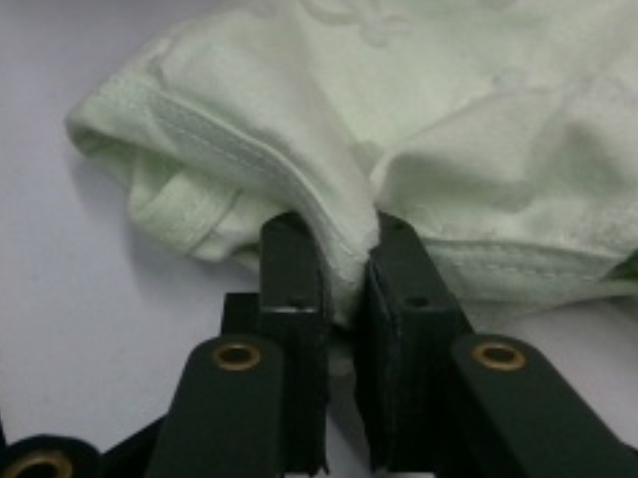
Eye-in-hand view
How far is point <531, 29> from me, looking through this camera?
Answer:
10.4cm
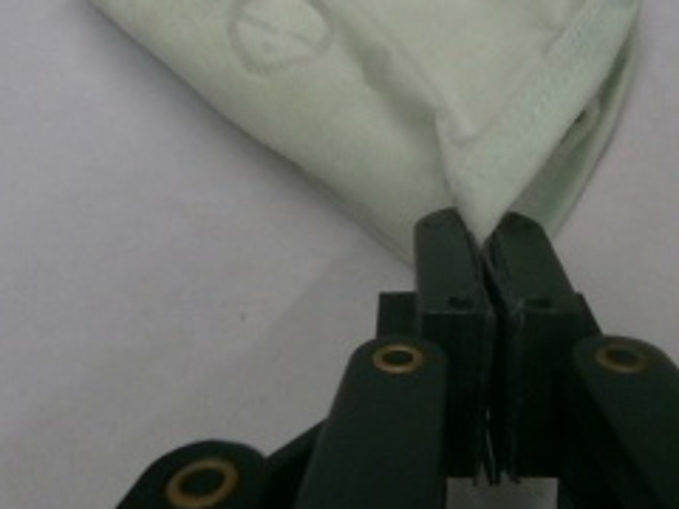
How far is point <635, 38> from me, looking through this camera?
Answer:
13.3cm
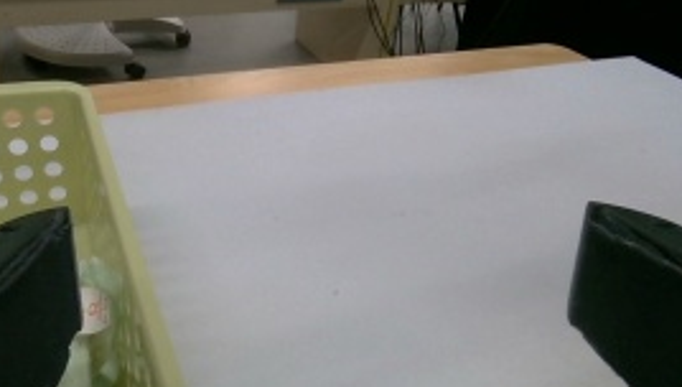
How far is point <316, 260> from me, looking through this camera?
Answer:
30.9cm
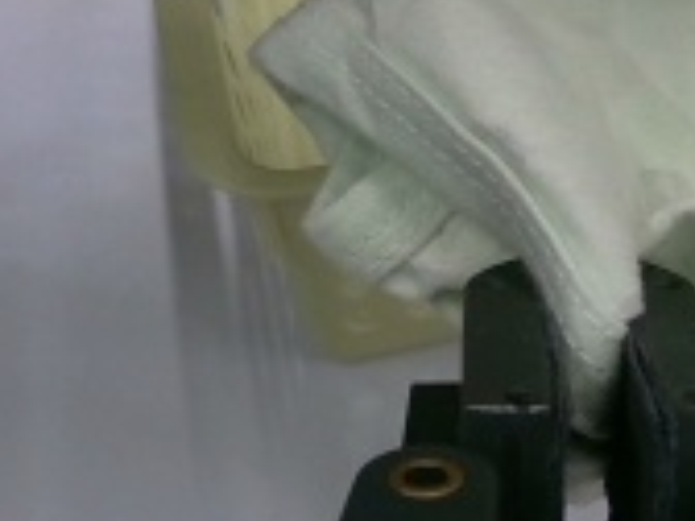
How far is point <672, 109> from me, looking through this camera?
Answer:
9.4cm
